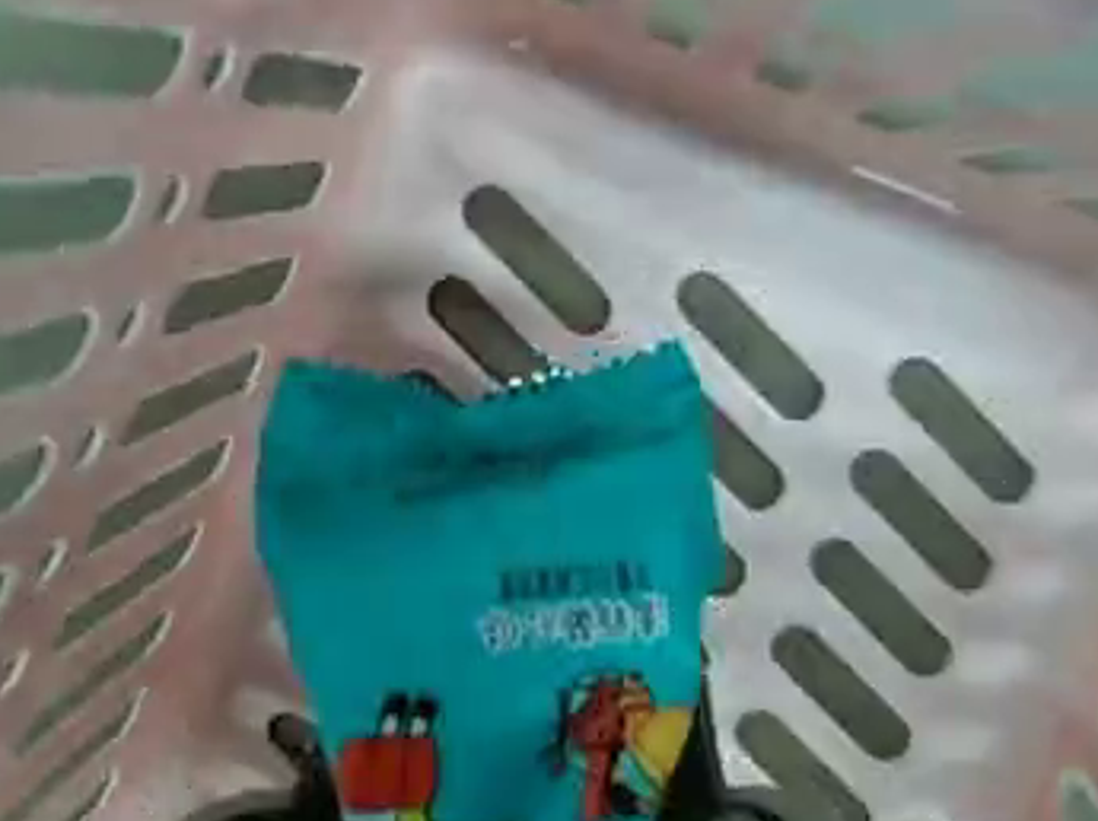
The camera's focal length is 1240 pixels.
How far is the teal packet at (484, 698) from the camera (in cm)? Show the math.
Physical size ≈ 3.7 cm
Opposite edges: (309, 708), (700, 688)
Apparent size = sqrt((700 - 309)^2 + (708 - 688)^2) = 392 px
Depth = focal length * physical size / apparent size = 1240 * 3.7 / 392 = 11.7 cm
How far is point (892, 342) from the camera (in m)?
0.220
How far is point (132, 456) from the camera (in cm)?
17.1
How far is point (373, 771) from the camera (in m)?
0.114
